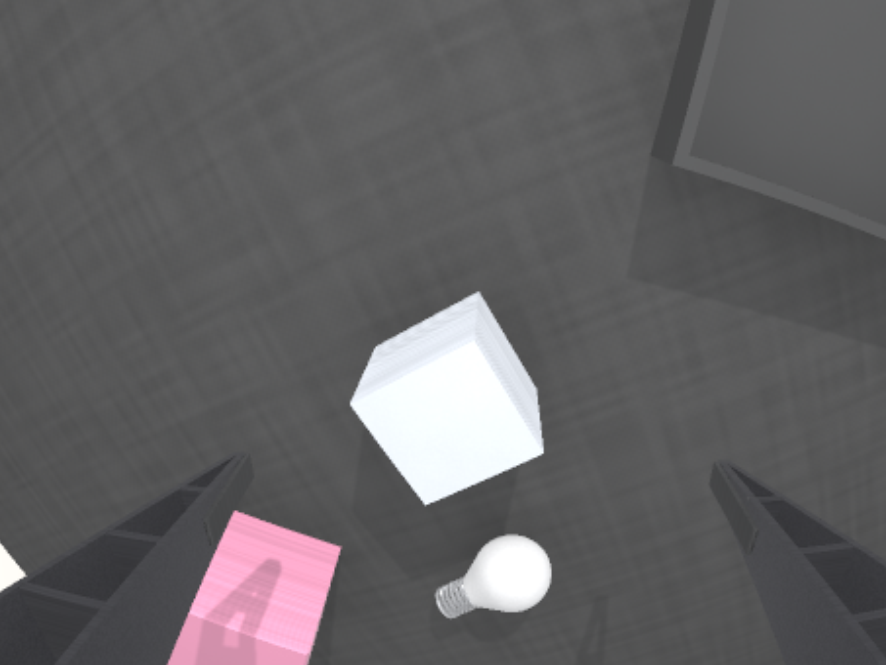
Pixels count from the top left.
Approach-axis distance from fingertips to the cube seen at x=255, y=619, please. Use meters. 0.013
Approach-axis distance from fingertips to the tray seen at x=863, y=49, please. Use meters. 0.042
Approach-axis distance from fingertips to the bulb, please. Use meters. 0.032
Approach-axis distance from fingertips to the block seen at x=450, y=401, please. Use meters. 0.017
